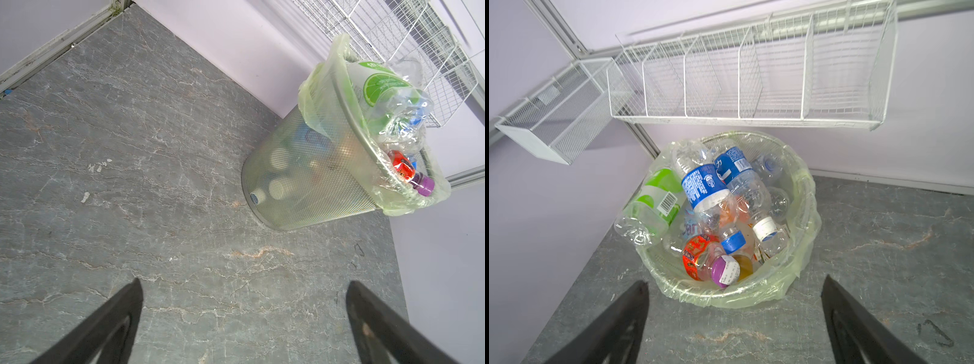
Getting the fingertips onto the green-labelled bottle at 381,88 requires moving 19.6 cm right, 6.6 cm up and 23.4 cm forward.
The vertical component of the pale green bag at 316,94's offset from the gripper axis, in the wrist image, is 5.6 cm up.
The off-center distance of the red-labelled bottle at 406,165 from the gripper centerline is 22.9 cm right.
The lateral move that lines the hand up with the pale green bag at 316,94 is 11.8 cm right.
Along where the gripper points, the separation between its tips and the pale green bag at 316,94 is 26.1 cm.
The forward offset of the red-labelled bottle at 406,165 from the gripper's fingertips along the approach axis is 19.1 cm.
